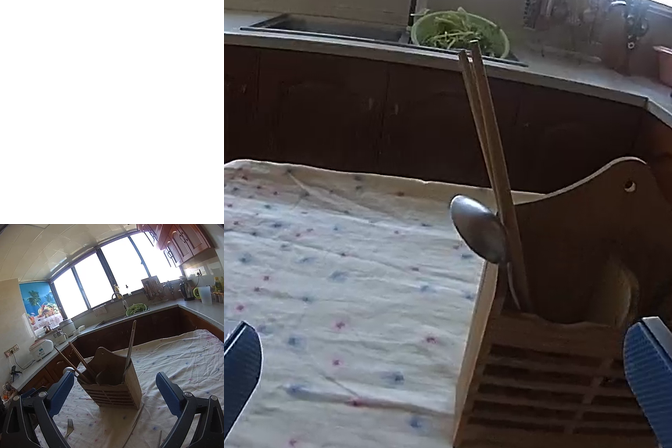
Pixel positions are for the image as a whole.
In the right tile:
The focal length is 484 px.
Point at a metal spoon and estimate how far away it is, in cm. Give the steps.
Position in the image: (481, 227)
Edges: (456, 195), (507, 263)
Size in the image = sqrt((507 - 456)^2 + (263 - 195)^2) = 85 px
True size: about 3.6 cm
Depth = focal length * true size / size in the image = 484 * 3.6 / 85 = 20.5 cm
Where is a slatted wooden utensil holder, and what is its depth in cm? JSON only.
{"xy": [563, 380], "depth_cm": 24.4}
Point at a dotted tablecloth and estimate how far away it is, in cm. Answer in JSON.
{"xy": [319, 270], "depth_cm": 41.7}
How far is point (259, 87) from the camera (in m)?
1.22
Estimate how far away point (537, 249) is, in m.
0.28
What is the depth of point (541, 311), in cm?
28.6
